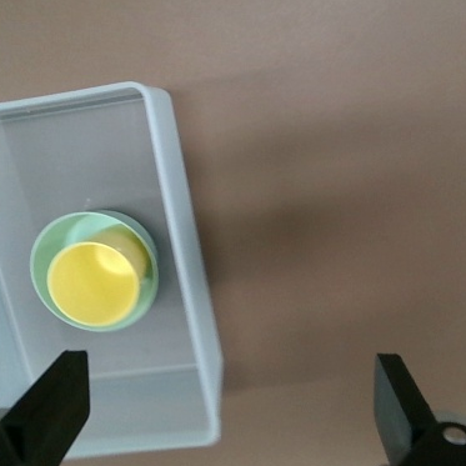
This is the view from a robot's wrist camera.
Question: In which lateral direction, left or right, does the bowl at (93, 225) sit relative to the gripper? Return JSON.
Answer: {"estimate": "left"}

Question: Forward distance along the approach axis, fingertips to the bowl? Measure in centimeters. Return JSON.
Answer: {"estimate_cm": 30.6}

Question: Is the cup less than 12 centimetres from the gripper's fingertips? Return JSON.
Answer: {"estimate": false}

